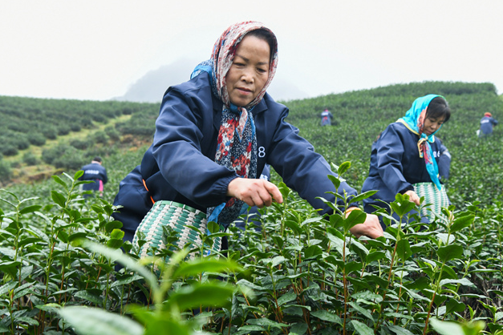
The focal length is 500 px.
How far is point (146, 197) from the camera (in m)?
1.534
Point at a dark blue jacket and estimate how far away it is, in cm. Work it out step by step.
Location: (198, 147)
Edges: (121, 181), (318, 155)
Size in pixels = sqrt((318 - 121)^2 + (181 - 155)^2) = 199 px
True size: about 57.1 cm
Distance from the camera = focal length * true size / size in pixels = 500 * 57.1 / 199 = 143.5 cm
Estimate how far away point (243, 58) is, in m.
1.425
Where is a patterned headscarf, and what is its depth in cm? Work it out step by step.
Location: (233, 116)
Edges: (232, 222), (237, 23)
Size in pixels = sqrt((237 - 232)^2 + (222 - 23)^2) = 199 px
True size: about 58.2 cm
Distance from the camera = focal length * true size / size in pixels = 500 * 58.2 / 199 = 146.2 cm
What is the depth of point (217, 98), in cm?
147.3
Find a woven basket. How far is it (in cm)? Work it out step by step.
Location: (175, 224)
Edges: (137, 228), (221, 238)
Size in pixels = sqrt((221 - 137)^2 + (238 - 228)^2) = 85 px
True size: about 23.6 cm
Distance from the camera = focal length * true size / size in pixels = 500 * 23.6 / 85 = 138.8 cm
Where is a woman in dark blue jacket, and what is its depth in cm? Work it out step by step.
Location: (227, 142)
Edges: (114, 214), (282, 106)
Size in pixels = sqrt((282 - 114)^2 + (214 - 106)^2) = 200 px
True size: about 58.0 cm
Distance from the camera = focal length * true size / size in pixels = 500 * 58.0 / 200 = 145.0 cm
